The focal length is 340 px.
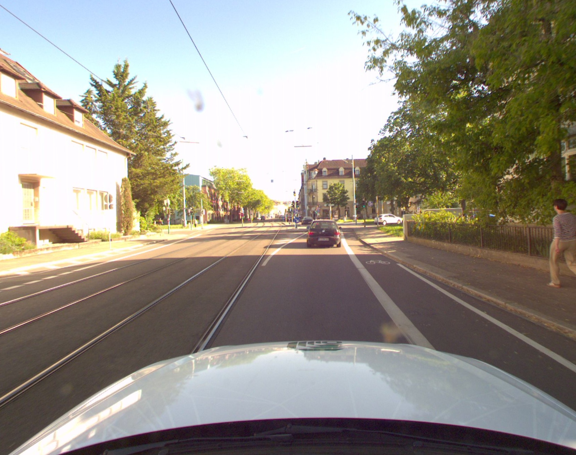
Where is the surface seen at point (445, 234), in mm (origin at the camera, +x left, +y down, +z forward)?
(-6408, 257, 13115)

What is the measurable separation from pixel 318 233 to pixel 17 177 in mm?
16309

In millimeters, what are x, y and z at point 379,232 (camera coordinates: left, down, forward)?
(-7201, 368, 25752)

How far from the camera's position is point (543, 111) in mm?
6169

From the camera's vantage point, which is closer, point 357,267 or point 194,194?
point 357,267

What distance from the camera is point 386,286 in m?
7.24

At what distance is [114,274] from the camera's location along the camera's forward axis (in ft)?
33.7

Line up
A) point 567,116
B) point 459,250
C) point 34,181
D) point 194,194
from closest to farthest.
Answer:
point 567,116
point 459,250
point 34,181
point 194,194

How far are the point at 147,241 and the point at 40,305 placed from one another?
2064 centimetres

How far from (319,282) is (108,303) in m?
4.22

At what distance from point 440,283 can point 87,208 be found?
1032 inches

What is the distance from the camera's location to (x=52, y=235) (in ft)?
70.4

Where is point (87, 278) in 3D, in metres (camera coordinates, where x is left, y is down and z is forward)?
(5.46, 1.37, 9.71)

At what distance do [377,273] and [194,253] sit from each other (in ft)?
30.6

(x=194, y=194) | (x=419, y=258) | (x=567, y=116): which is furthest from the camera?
(x=194, y=194)

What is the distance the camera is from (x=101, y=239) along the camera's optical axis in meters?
24.5

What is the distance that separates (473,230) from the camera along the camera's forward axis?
36.5 ft

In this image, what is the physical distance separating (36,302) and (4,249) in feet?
37.0

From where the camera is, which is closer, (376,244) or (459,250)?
(459,250)

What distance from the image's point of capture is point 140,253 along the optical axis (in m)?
17.4

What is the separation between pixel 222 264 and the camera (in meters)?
11.3

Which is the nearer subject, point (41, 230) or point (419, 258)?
point (419, 258)

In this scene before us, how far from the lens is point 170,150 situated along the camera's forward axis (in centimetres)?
3634
